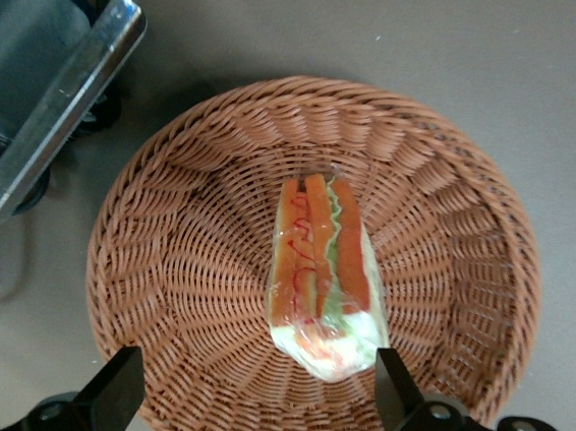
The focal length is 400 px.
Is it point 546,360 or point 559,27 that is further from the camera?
point 546,360

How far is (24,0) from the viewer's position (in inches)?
8.50

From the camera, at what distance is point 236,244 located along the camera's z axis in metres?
0.287

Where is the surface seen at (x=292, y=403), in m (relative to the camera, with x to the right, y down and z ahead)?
(0.004, 0.153, 0.316)

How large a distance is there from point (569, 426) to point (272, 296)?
308 millimetres

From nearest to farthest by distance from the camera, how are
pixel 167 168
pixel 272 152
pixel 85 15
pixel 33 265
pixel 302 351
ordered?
pixel 302 351 < pixel 85 15 < pixel 167 168 < pixel 272 152 < pixel 33 265

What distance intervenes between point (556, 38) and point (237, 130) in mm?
214

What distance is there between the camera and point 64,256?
0.320 metres

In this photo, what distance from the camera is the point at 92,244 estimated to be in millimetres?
256

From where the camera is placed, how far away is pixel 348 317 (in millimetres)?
165

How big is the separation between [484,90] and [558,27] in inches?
2.20

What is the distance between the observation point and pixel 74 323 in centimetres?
33.4

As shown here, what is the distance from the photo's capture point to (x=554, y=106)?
0.265 metres

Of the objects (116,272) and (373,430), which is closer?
(116,272)

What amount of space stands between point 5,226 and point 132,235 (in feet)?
0.433

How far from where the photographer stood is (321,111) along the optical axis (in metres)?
0.230

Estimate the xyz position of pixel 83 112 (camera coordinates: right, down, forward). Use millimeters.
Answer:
(-112, -56, 218)

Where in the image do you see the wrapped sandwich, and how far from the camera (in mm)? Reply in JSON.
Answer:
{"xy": [325, 273], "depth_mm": 185}

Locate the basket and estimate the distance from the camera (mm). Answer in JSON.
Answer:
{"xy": [168, 243], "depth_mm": 299}
